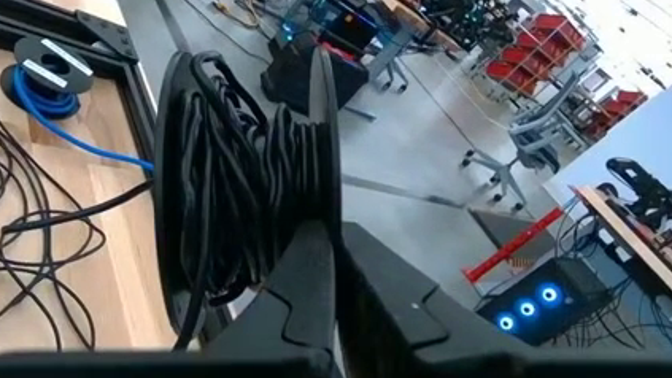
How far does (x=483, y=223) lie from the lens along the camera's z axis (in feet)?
11.810

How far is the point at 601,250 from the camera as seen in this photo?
281.5 cm

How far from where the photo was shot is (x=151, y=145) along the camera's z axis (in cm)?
45.2

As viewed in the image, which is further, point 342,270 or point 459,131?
point 459,131

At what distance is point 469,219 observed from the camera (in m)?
3.480

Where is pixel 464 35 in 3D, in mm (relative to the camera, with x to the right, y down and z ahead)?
(859, -1039, 3502)

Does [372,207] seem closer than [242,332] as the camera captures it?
No

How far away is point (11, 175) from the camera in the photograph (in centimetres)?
34.1

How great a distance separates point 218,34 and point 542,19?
342.6 centimetres

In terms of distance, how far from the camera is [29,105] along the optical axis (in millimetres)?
379

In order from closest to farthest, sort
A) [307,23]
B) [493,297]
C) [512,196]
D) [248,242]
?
[248,242]
[493,297]
[307,23]
[512,196]

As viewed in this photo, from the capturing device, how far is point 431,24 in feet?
10.039

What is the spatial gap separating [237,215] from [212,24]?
3.011 m

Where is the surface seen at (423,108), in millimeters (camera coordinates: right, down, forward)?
(748, -705, 4532)

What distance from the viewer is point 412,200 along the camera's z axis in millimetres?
3050

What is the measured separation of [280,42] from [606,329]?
2445 mm

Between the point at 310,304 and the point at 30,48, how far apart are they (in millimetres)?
433

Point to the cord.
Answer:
(242, 194)
